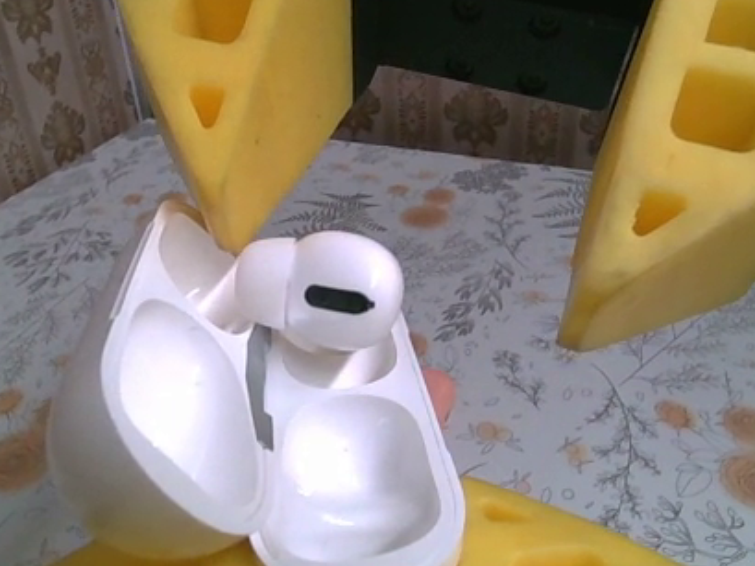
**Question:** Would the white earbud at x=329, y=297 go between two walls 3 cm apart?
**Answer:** yep

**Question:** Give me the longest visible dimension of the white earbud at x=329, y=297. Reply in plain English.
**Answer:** My estimate is 2.1 cm.

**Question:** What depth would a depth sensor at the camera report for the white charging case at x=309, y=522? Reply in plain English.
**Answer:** Estimated at 7.0 cm.

